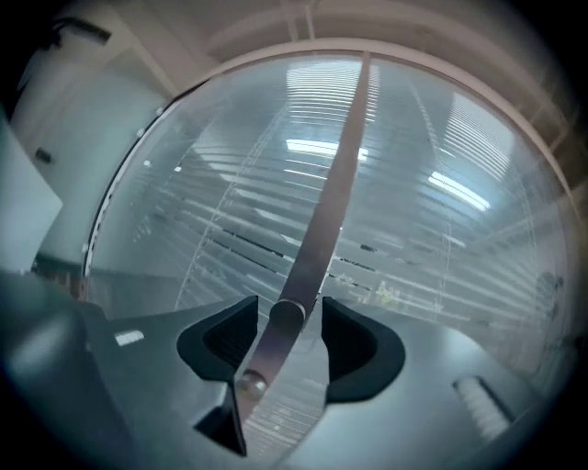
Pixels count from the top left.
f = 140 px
[INFO] pixel (166, 173) camera range: 35.7 cm
